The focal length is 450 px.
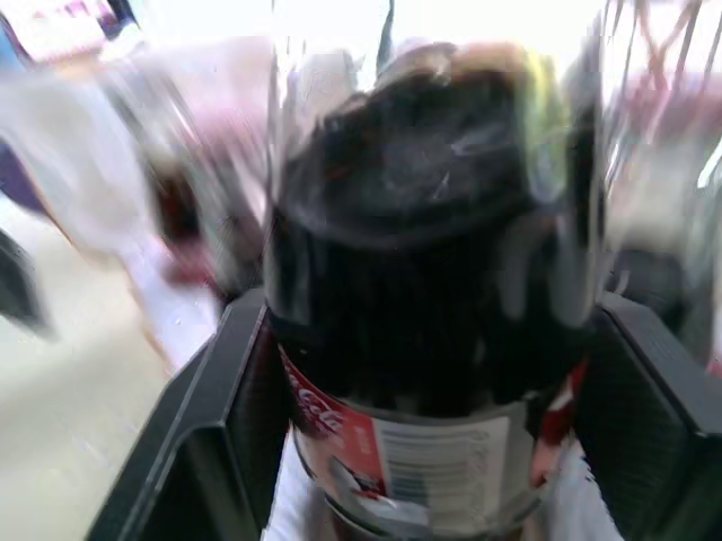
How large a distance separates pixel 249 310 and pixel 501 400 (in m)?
0.04

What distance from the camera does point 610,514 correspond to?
2.59 inches

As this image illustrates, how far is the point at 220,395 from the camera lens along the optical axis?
0.06m

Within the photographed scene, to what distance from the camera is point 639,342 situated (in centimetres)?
6.5

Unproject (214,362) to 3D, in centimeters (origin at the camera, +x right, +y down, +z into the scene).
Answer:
(-2.1, 1.4, 6.5)

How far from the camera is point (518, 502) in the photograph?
0.225ft

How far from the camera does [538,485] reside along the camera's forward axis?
69mm

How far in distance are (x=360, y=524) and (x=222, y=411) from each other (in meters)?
0.03

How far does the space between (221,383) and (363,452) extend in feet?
0.07

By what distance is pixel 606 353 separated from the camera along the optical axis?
0.224ft

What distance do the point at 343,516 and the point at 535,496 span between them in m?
0.03

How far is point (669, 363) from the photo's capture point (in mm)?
62

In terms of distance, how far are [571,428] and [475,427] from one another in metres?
0.02

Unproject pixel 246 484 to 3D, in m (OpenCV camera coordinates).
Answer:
(-0.015, 0.030, 0.061)

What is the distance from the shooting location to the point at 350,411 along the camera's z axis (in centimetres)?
6.1

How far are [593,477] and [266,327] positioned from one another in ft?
0.19

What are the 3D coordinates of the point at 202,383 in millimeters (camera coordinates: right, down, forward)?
(-21, 16, 62)

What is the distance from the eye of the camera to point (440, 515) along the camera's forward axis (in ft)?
0.22
